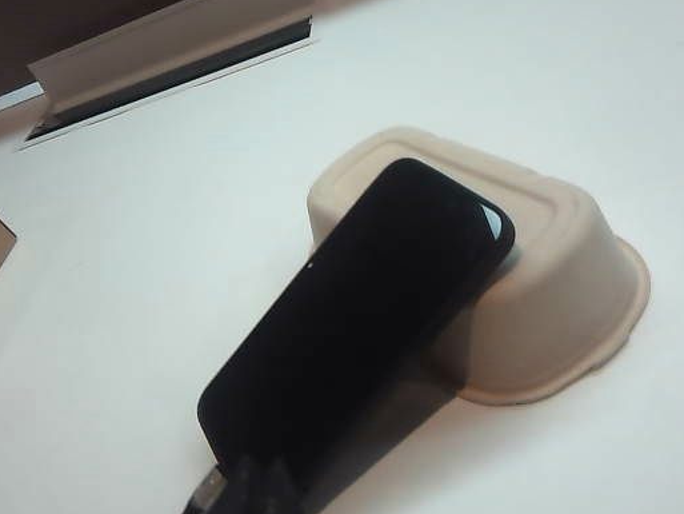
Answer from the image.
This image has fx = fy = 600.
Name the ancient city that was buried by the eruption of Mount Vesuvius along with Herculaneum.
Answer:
Pompeii
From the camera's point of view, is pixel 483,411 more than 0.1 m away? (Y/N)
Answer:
Y
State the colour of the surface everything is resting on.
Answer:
White
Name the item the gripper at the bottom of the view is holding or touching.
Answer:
A black phone
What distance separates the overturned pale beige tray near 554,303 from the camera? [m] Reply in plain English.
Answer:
That's 0.253 m.
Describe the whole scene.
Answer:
A black phone is angled across the view, with its upper end over an overturned pale beige tray on a white surface. Dark gripper parts show at the bottom edge. A pale, angular object with a dark strip along it is at the top left.
